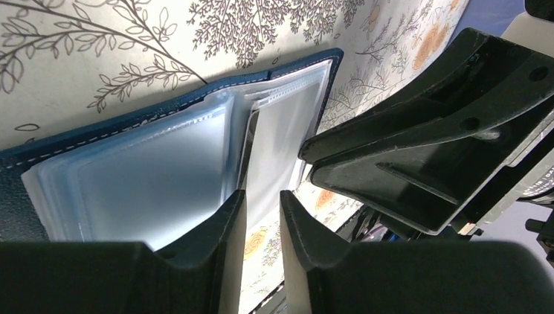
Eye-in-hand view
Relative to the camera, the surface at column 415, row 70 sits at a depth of 33 centimeters.
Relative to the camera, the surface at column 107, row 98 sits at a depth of 9 centimeters.
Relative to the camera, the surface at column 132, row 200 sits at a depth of 11 centimeters.
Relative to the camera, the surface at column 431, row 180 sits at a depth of 17 centimeters.
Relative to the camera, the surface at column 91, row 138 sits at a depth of 9 centimeters.
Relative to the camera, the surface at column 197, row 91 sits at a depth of 11 centimeters.
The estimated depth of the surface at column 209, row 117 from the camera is 12 centimeters.
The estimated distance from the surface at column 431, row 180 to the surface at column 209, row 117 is 12 centimeters.
